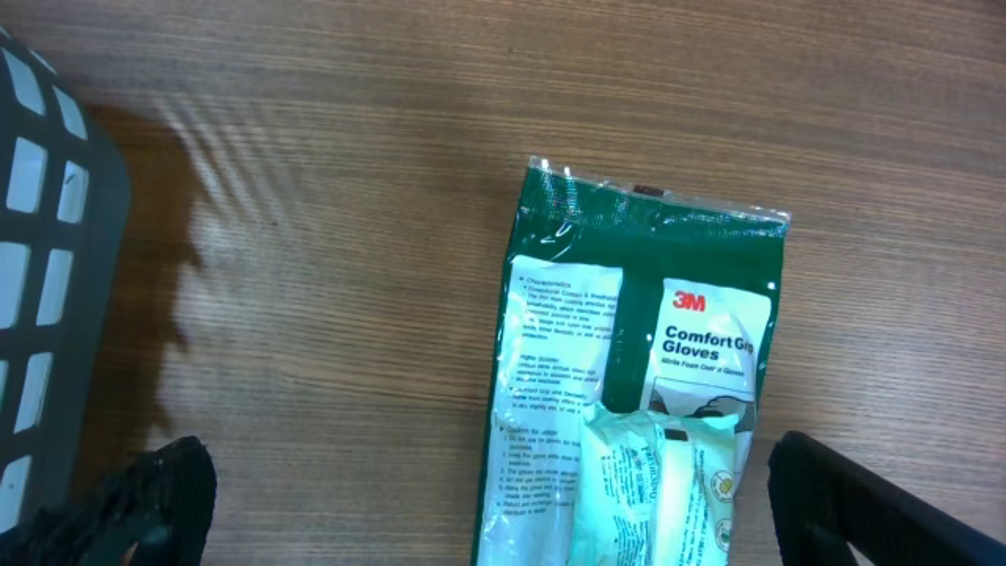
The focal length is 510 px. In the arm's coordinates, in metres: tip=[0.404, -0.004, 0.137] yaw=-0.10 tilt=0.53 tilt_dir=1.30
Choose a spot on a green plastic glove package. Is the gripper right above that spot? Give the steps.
Green plastic glove package: pixel (645, 266)
Spot straight below the gripper: (470, 375)
Offset right in the image: about 0.079 m
Offset up in the image: about 0.051 m
Image right, in the arm's axes = (cos(yaw), sin(yaw)) = (cos(-0.10), sin(-0.10)) = (0.995, -0.100)
Image up, in the arm's axes = (-sin(yaw), cos(yaw)) = (0.100, 0.995)
Move = offset right * image right + offset up * image up = 0.079 * (0.995, -0.100) + 0.051 * (0.100, 0.995) = (0.084, 0.043) m
Goal = tip + move = (0.404, -0.004) + (0.084, 0.043) = (0.488, 0.039) m
Length of the move = sqrt(0.084^2 + 0.043^2) = 0.094 m
Lined up (within 0.02 m)? 0.094 >= 0.02, so no
